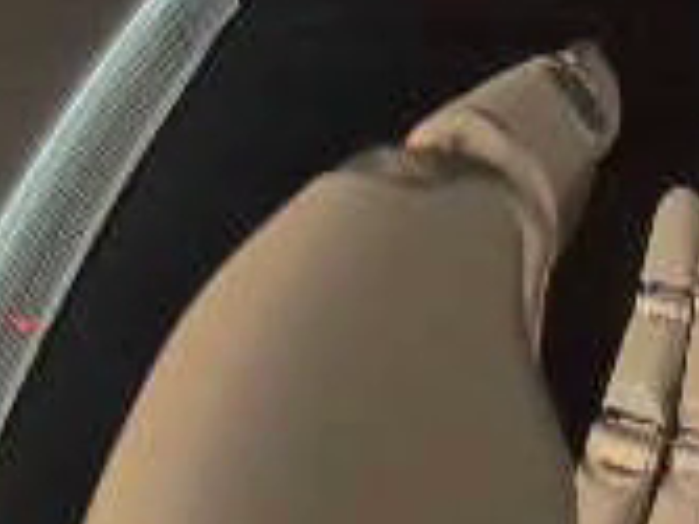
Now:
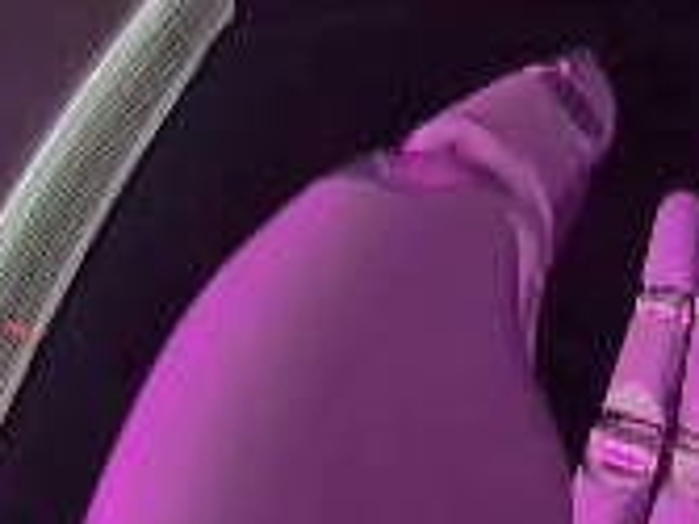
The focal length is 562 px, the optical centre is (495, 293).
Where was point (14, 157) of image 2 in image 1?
[18, 153]
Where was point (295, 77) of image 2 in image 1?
[298, 69]
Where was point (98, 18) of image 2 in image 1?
[101, 14]
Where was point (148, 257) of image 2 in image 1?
[152, 251]
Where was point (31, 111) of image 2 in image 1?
[35, 107]
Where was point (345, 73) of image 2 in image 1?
[348, 63]
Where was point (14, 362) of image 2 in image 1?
[18, 358]
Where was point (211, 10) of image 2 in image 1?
[215, 4]
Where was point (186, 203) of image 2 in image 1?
[189, 196]
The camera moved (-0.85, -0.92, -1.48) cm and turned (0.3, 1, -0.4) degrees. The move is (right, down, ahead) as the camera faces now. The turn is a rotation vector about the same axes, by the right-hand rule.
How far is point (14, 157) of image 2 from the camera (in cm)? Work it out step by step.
Same point in image 1: (18, 153)
Lens distortion: too large to triangulate
Depth: about 108.5 cm
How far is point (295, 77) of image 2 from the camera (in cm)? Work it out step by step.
Same point in image 1: (298, 69)
Lens distortion: too large to triangulate
Depth: about 119.4 cm
